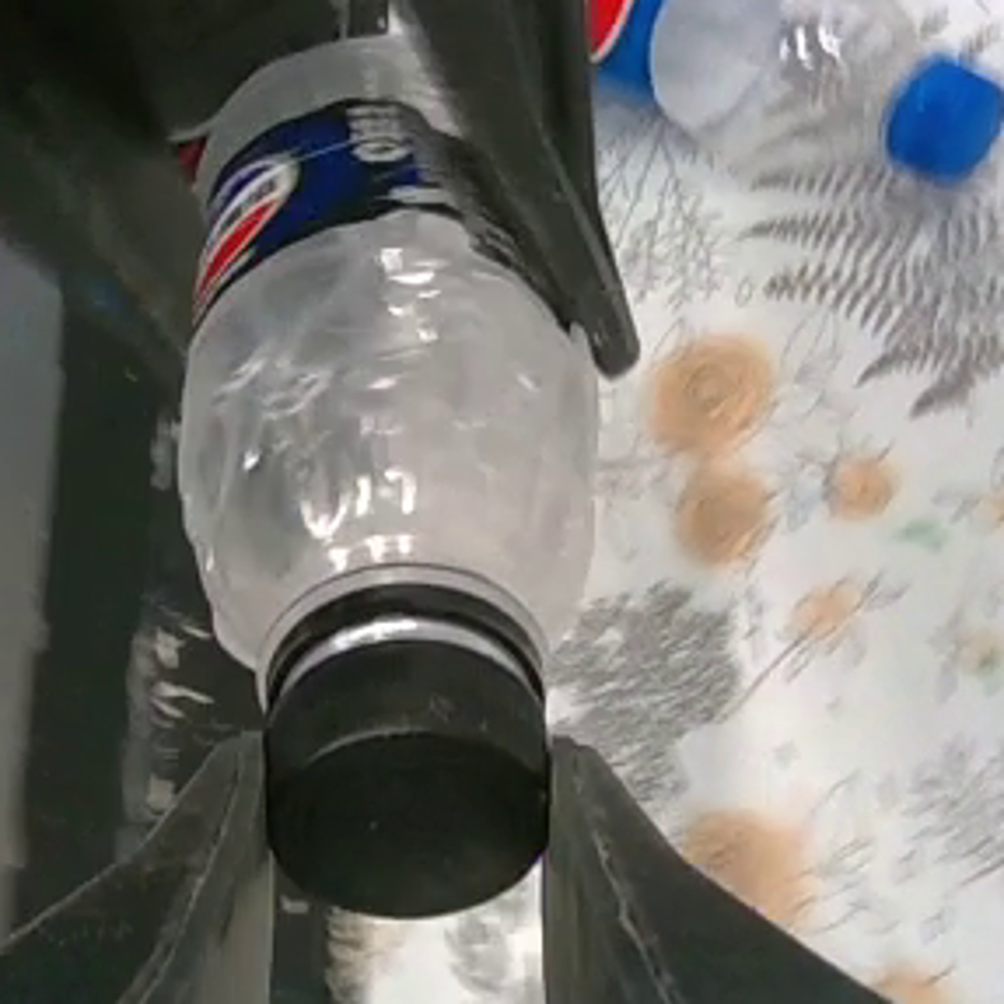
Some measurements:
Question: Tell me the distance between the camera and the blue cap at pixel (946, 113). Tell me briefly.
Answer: Depth: 35.7 cm.

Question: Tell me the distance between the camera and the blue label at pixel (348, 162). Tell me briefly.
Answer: Depth: 18.8 cm.

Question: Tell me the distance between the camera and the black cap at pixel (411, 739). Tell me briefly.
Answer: Depth: 13.2 cm.

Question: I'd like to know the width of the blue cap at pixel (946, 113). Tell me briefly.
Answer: Somewhere near 3.0 cm.

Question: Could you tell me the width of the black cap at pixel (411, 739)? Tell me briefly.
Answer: Roughly 2.8 cm.

